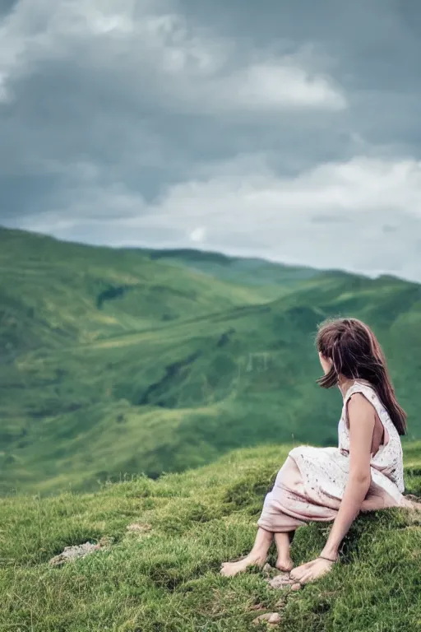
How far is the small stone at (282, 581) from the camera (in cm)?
478.9
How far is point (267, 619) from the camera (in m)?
4.379
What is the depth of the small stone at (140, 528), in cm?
698.4
